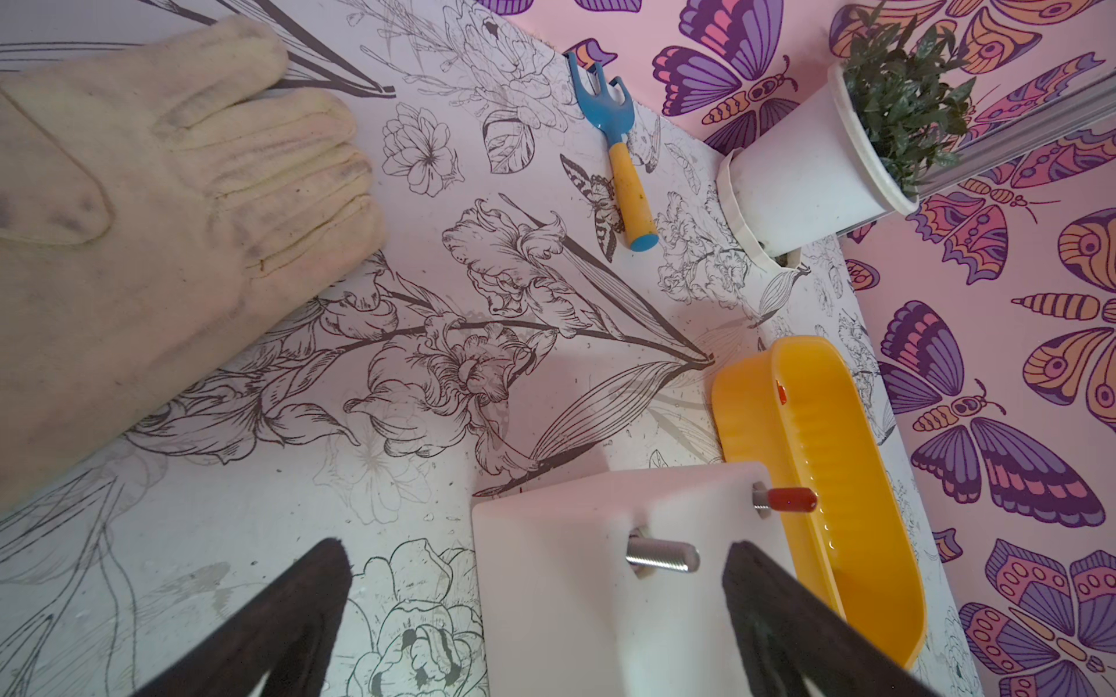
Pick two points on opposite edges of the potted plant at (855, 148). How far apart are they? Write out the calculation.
Physical span ≈ 15.3 cm
Edge pixels: (804, 102), (916, 203)
Apparent span = √((916 - 804)² + (203 - 102)²) = 151 px
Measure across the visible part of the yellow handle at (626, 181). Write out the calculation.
Physical span ≈ 10.6 cm
Edge pixels: (617, 143), (644, 250)
Apparent span = √((644 - 617)² + (250 - 143)²) = 110 px
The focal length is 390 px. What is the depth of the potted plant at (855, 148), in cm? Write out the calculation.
Distance from the camera = focal length × physical span / apparent span = 390 × 15.3 / 151 = 39.5 cm
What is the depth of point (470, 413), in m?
0.229
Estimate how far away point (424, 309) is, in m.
0.232
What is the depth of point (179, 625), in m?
0.144
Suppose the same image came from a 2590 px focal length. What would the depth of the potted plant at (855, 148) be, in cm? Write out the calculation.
Distance from the camera = focal length × physical span / apparent span = 2590 × 15.3 / 151 = 262.4 cm
